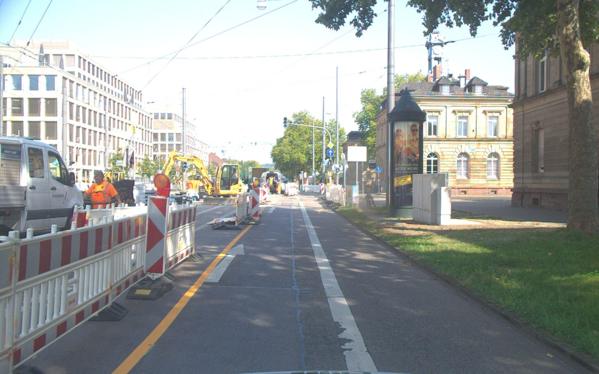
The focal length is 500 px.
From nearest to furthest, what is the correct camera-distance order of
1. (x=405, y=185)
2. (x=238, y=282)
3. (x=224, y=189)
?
(x=238, y=282)
(x=405, y=185)
(x=224, y=189)

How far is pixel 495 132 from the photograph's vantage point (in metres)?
58.5

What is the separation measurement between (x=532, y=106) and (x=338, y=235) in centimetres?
1612

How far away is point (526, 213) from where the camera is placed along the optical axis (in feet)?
68.5

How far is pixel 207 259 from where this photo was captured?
10055 millimetres

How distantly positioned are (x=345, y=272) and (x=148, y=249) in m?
3.61

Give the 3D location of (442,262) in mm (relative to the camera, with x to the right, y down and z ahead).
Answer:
(2575, 1395, 9374)

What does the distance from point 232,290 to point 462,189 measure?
51373 mm

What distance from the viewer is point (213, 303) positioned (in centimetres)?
678

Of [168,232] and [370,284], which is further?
[370,284]

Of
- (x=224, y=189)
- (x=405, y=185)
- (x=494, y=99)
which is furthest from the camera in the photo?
(x=494, y=99)

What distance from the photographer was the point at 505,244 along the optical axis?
11247mm

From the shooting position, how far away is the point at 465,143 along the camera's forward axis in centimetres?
5538

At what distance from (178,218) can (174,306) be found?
1.95m

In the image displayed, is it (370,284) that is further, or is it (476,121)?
(476,121)

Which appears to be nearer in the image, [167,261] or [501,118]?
[167,261]

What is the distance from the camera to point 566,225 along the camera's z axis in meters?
12.5

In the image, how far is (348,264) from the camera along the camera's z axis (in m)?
9.84

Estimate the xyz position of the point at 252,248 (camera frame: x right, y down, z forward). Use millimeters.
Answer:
(-1215, 1455, 11818)

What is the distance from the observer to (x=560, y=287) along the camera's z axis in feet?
22.5

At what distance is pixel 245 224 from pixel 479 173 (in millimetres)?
42753

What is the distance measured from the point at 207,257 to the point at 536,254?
6.42m

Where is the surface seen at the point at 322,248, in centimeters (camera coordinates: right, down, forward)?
(43, 150, 1233)
